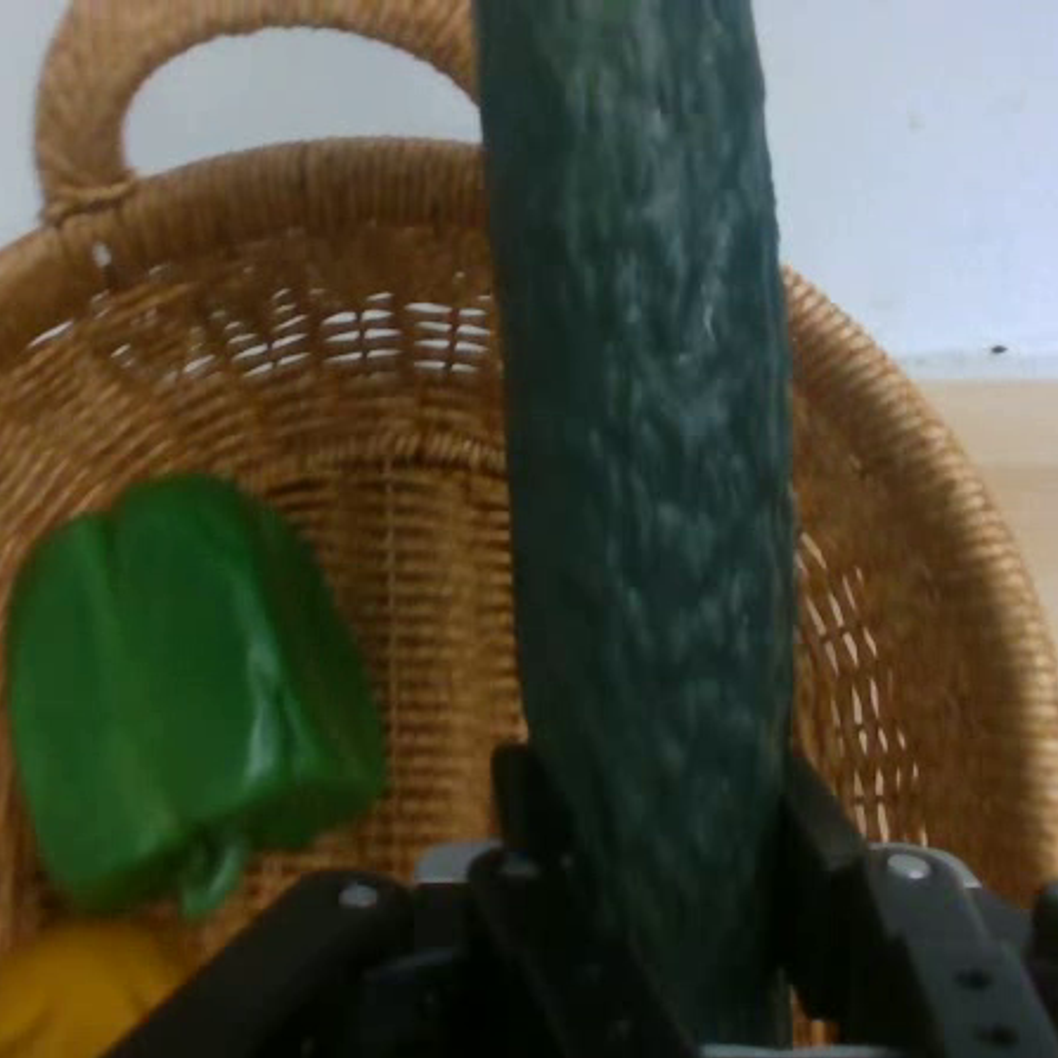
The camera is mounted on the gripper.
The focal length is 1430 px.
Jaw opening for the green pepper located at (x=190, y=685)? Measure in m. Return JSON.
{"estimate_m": 0.076}

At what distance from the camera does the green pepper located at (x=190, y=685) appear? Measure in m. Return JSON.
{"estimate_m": 0.281}

